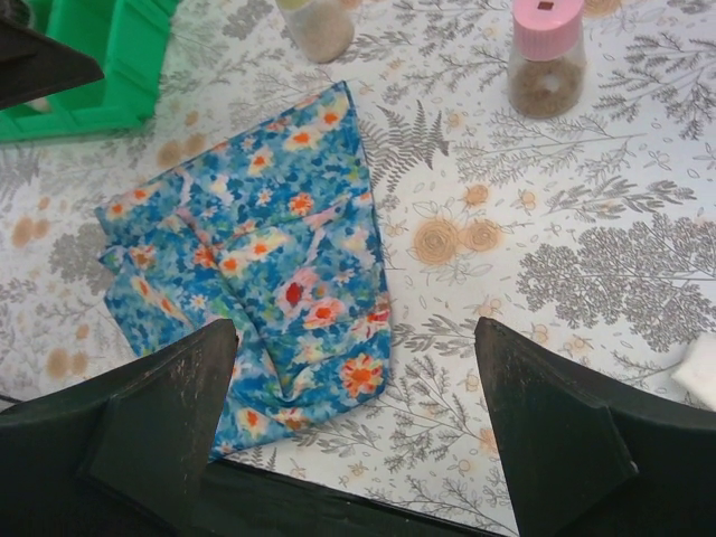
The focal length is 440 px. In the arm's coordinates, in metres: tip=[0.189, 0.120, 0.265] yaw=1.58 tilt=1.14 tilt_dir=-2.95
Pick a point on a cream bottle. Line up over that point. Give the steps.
Cream bottle: pixel (319, 22)
Where the gripper would land: (469, 359)
Error right in the image ≈ -0.123 m
Error up in the image ≈ 0.337 m
Image right, in the arm's axes = (cos(yaw), sin(yaw)) = (cos(1.58), sin(1.58)) = (-0.009, 1.000)
Image up, in the arm's axes = (-sin(yaw), cos(yaw)) = (-1.000, -0.009)
Move = error right * image right + error up * image up = -0.123 * (-0.009, 1.000) + 0.337 * (-1.000, -0.009) = (-0.336, -0.126) m
Goal = tip + move = (0.189, 0.120) + (-0.336, -0.126) = (-0.147, -0.006) m
Length of the move = sqrt((-0.336)^2 + (-0.126)^2) = 0.359 m
Already lined up (within 0.02 m)? 0.359 >= 0.02, so no
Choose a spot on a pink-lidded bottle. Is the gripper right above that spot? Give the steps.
Pink-lidded bottle: pixel (546, 62)
Where the gripper would land: (469, 359)
Error right in the image ≈ 0.081 m
Error up in the image ≈ 0.214 m
Image right, in the arm's axes = (cos(yaw), sin(yaw)) = (cos(1.58), sin(1.58)) = (-0.009, 1.000)
Image up, in the arm's axes = (-sin(yaw), cos(yaw)) = (-1.000, -0.009)
Move = error right * image right + error up * image up = 0.081 * (-0.009, 1.000) + 0.214 * (-1.000, -0.009) = (-0.215, 0.079) m
Goal = tip + move = (0.189, 0.120) + (-0.215, 0.079) = (-0.026, 0.199) m
Length of the move = sqrt((-0.215)^2 + 0.079^2) = 0.229 m
Lined up (within 0.02 m)? 0.229 >= 0.02, so no
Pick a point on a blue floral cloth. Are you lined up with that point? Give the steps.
Blue floral cloth: pixel (257, 269)
Where the gripper would land: (469, 359)
Error right in the image ≈ -0.208 m
Error up in the image ≈ 0.095 m
Image right, in the arm's axes = (cos(yaw), sin(yaw)) = (cos(1.58), sin(1.58)) = (-0.009, 1.000)
Image up, in the arm's axes = (-sin(yaw), cos(yaw)) = (-1.000, -0.009)
Move = error right * image right + error up * image up = -0.208 * (-0.009, 1.000) + 0.095 * (-1.000, -0.009) = (-0.093, -0.209) m
Goal = tip + move = (0.189, 0.120) + (-0.093, -0.209) = (0.096, -0.089) m
Length of the move = sqrt((-0.093)^2 + (-0.209)^2) = 0.229 m
Lined up (within 0.02 m)? 0.229 >= 0.02, so no
